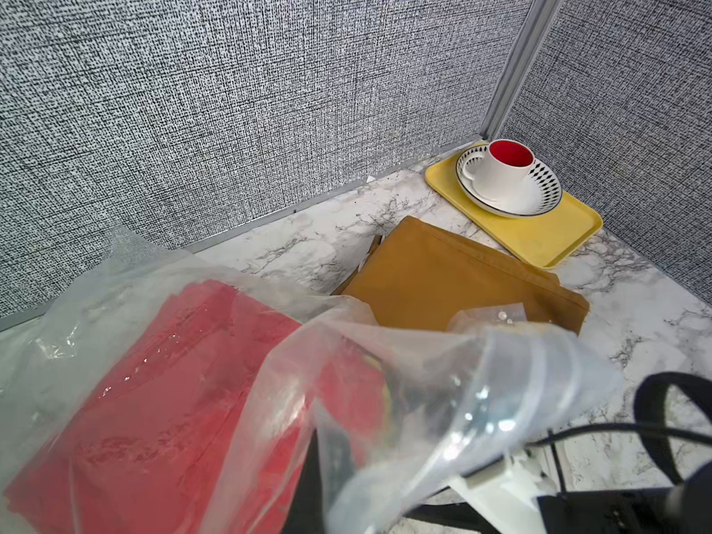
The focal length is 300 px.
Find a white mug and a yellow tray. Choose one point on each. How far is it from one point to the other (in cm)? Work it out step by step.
White mug: at (505, 163), depth ~ 58.8 cm
Yellow tray: at (544, 238), depth ~ 55.9 cm
Difference in the image plane ~ 15.1 cm
Depth difference = 58.8 - 55.9 = 2.9 cm
Total distance = sqrt(difference in the image plane**2 + depth difference**2) = sqrt(15.1**2 + 2.9**2) = 15.4 cm
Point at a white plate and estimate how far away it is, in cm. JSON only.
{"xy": [538, 195], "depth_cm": 60.0}
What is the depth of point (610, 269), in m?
0.530
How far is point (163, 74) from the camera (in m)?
0.382
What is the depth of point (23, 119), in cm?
34.2
